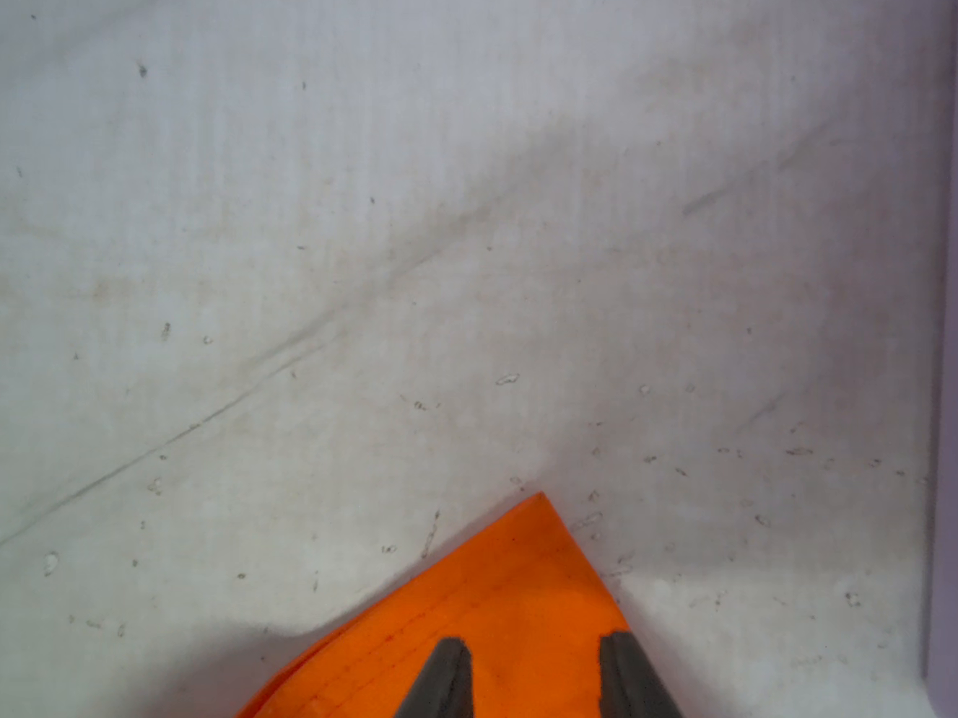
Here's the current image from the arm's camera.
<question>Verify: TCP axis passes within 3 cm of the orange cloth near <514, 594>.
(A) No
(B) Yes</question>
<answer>(B)</answer>
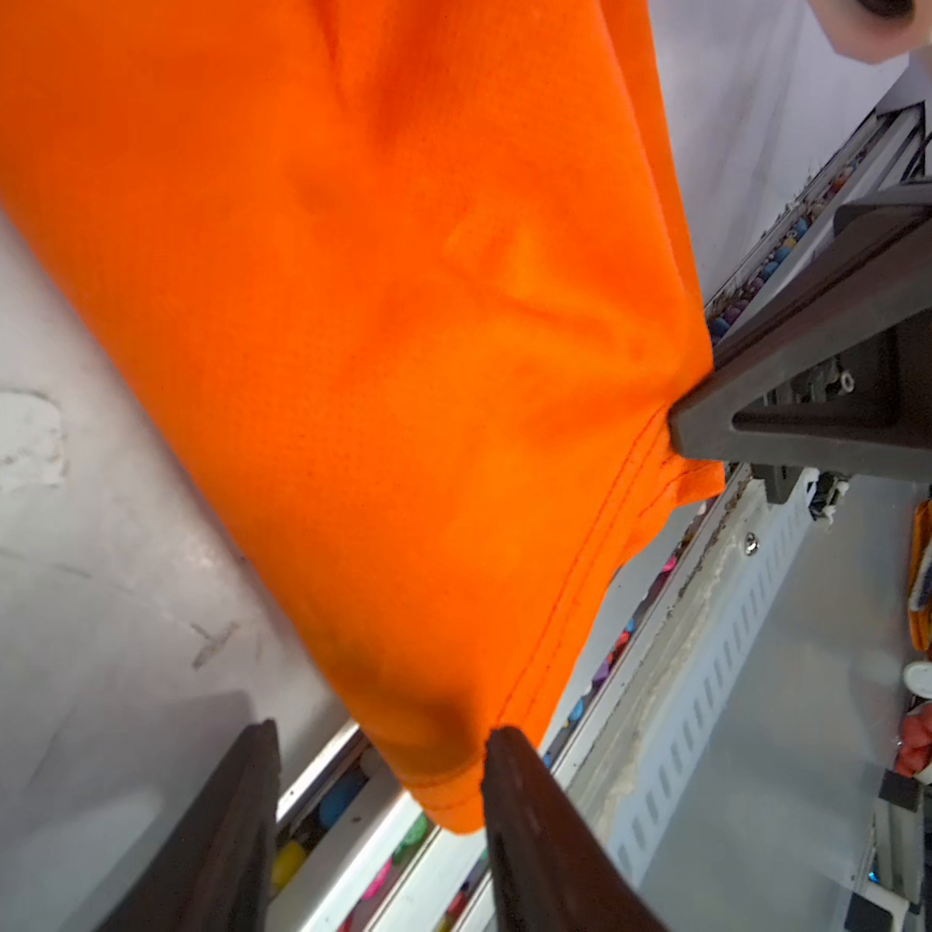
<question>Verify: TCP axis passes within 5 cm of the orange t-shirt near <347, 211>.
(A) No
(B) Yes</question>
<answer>(A)</answer>
